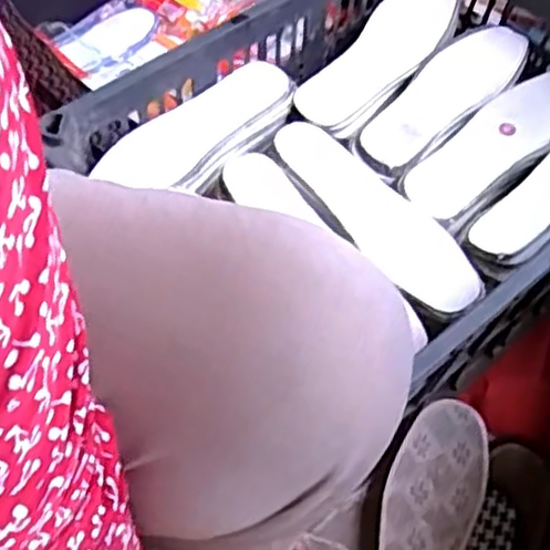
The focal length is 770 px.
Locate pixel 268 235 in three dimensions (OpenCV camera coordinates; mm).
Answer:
(-3, -17, 315)

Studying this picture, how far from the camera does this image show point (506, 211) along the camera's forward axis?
67.7cm

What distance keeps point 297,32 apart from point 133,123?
0.196 meters

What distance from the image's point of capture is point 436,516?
2.265 ft

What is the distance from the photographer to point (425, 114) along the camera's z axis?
0.710 meters

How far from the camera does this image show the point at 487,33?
759 millimetres

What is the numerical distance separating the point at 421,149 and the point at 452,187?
5.7cm

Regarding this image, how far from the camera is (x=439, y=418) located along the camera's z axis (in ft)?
2.425

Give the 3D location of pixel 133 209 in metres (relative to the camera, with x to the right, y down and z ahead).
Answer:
(-0.063, -0.029, 0.338)

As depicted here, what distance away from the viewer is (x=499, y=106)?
0.719 meters

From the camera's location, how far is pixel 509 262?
2.005 ft

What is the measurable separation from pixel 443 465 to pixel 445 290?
0.200 metres

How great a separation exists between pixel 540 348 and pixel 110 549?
0.612 meters

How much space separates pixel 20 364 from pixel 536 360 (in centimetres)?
70.0

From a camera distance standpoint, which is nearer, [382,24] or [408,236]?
[408,236]

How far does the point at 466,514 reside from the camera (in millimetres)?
684

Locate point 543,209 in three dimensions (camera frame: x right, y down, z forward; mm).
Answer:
(235, -58, 678)

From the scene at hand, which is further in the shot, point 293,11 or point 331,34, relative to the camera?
point 331,34

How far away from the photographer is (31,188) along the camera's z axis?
19.5 centimetres

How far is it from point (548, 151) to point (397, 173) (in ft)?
0.483

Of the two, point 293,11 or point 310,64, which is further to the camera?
point 310,64
